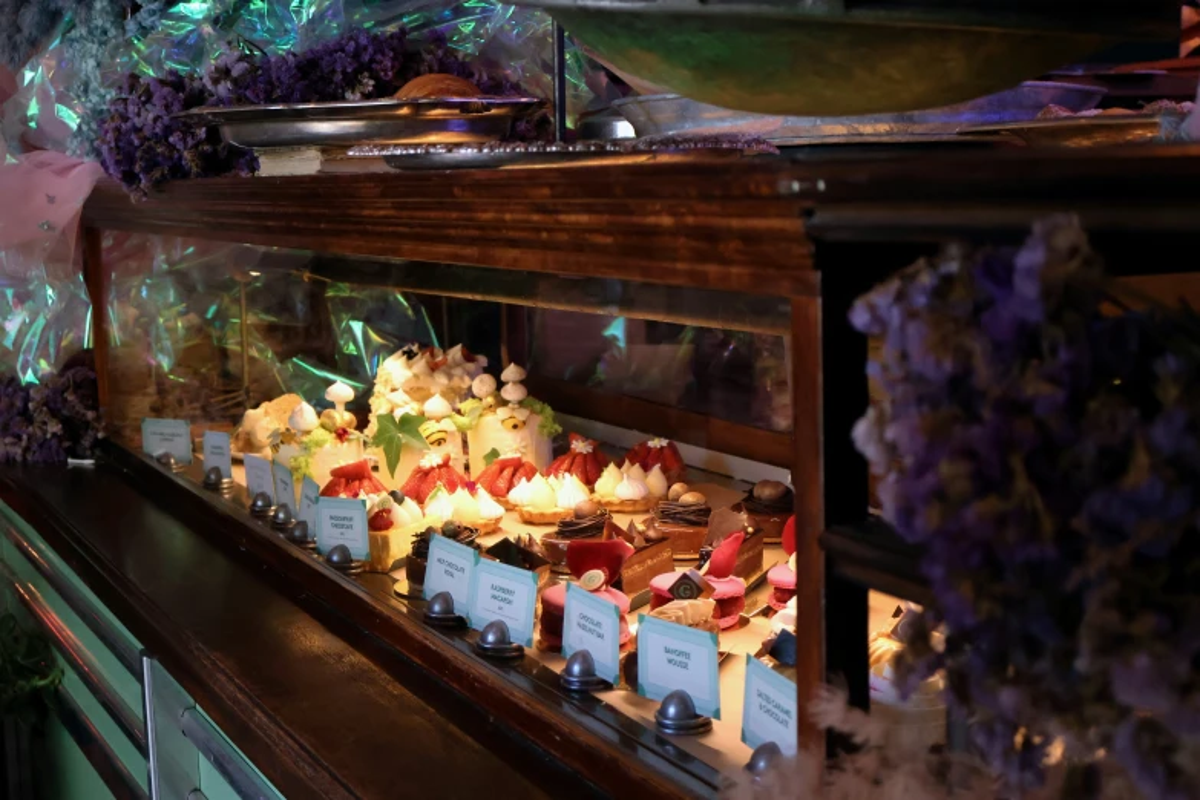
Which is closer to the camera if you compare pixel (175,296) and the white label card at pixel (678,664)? white label card at pixel (678,664)
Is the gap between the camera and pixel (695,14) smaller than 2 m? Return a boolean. true
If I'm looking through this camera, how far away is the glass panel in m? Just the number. 2.23
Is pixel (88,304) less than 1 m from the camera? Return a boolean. false
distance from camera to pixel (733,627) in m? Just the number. 1.70
